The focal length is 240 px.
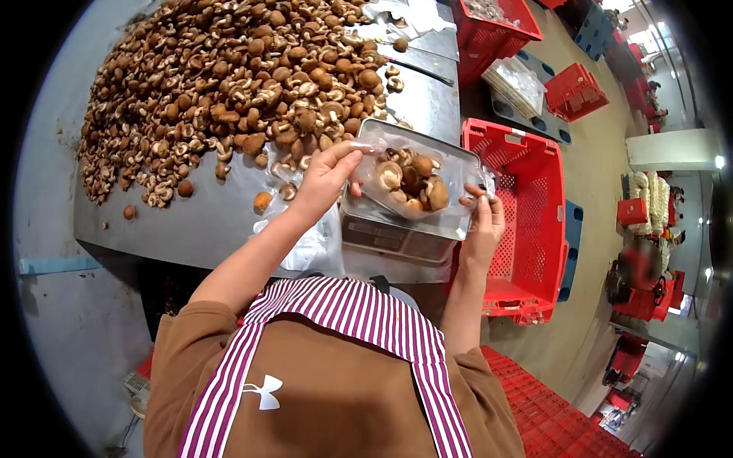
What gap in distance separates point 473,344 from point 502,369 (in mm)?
1424

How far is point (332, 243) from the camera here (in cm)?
59.5

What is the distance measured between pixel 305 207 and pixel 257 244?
8.9cm

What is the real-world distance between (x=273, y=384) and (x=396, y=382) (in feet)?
0.41

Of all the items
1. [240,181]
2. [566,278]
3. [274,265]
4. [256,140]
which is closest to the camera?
[274,265]

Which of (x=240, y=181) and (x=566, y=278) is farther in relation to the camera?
(x=566, y=278)

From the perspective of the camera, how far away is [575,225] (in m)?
1.75

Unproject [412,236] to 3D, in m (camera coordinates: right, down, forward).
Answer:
(0.106, 0.022, 0.601)

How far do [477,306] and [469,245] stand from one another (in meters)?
0.11

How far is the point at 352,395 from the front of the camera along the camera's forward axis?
0.589 feet

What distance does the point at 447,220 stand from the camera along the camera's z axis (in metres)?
0.57

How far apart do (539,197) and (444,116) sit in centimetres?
52.9

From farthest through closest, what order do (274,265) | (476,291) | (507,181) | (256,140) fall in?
(507,181) > (256,140) > (476,291) > (274,265)

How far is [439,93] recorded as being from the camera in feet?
2.18

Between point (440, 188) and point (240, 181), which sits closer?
point (440, 188)

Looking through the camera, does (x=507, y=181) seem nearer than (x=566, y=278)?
Yes

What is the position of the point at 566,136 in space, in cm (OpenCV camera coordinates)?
(207.1, -98.0, 170.2)

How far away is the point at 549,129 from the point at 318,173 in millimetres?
2318

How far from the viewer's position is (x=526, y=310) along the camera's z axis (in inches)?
24.79

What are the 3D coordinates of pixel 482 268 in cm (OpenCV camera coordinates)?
(18.1, 6.5, 34.9)

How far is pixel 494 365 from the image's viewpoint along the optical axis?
134.0 cm

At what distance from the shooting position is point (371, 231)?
0.59 m

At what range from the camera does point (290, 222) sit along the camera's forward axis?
29.9cm
